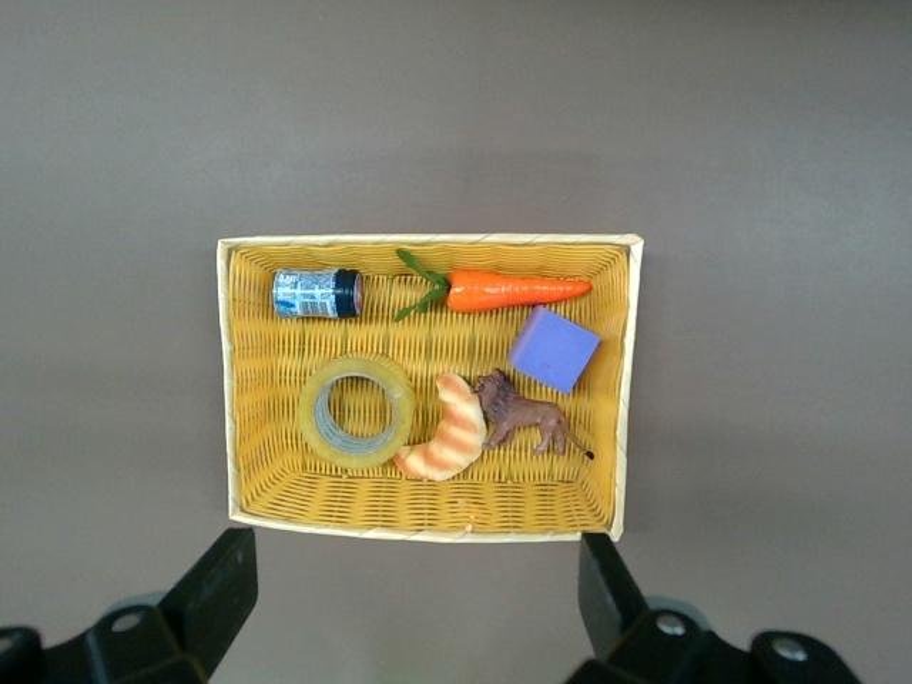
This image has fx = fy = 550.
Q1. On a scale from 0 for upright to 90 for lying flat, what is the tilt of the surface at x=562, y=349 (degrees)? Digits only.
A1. 89

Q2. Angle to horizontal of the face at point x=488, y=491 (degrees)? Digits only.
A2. 60

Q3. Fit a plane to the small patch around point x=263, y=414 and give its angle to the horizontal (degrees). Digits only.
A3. 71

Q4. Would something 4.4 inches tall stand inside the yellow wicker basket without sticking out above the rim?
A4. no

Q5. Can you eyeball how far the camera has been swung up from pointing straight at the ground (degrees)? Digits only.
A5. 7

